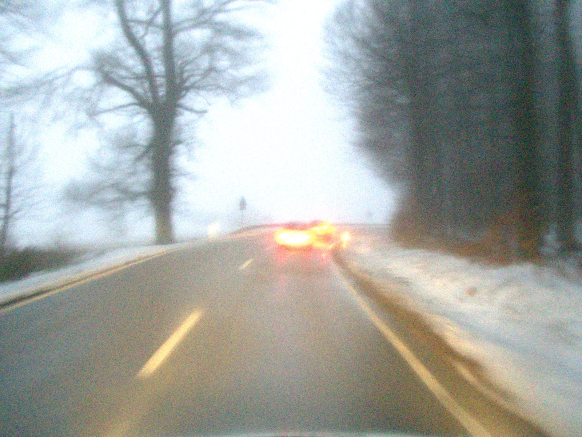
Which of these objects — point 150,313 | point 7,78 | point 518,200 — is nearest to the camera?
point 150,313

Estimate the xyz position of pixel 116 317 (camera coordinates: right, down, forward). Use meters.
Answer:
(-2.64, 1.42, 8.89)

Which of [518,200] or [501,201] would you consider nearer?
[518,200]

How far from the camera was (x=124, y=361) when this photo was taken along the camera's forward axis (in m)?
6.30

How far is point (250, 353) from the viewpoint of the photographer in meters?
6.87

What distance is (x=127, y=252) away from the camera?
20.7 metres

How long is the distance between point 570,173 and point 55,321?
67.5ft

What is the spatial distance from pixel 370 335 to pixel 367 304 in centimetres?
318

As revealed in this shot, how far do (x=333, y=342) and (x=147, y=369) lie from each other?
2516 mm

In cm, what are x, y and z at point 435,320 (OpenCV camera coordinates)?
(238, 160, 969)

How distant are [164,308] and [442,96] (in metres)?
16.4

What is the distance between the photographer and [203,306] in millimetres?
10244

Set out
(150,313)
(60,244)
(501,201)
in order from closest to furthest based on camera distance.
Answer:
(150,313) < (501,201) < (60,244)

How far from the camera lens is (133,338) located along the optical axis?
7427 mm

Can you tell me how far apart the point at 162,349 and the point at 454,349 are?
355cm

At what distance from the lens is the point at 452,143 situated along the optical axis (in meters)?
22.0

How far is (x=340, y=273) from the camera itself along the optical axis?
18109 millimetres

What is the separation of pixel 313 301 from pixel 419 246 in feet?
67.2

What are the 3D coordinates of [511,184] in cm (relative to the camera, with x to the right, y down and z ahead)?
(715, -107, 1905)

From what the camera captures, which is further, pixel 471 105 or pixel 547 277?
pixel 471 105

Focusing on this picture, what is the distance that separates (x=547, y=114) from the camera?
18.3m

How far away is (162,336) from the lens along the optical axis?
7.68 meters

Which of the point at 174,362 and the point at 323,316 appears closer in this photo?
the point at 174,362
